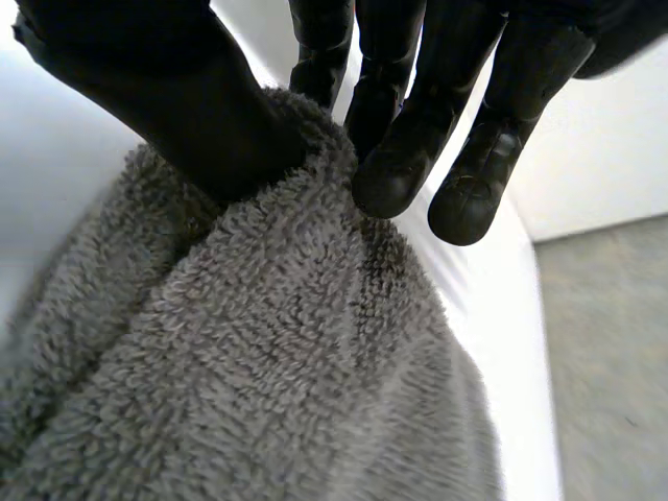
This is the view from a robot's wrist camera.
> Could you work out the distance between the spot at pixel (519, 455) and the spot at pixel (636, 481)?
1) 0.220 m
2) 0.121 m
1) 0.220 m
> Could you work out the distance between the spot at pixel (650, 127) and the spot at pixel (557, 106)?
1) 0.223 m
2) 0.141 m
2) 0.141 m
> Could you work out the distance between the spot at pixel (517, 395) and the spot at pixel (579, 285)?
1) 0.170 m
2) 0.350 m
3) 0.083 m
2) 0.350 m
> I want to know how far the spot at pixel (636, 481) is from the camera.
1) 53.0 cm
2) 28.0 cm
1) 53.0 cm
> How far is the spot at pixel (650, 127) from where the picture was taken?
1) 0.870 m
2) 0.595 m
2) 0.595 m
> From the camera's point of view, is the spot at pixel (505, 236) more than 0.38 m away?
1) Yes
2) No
1) Yes
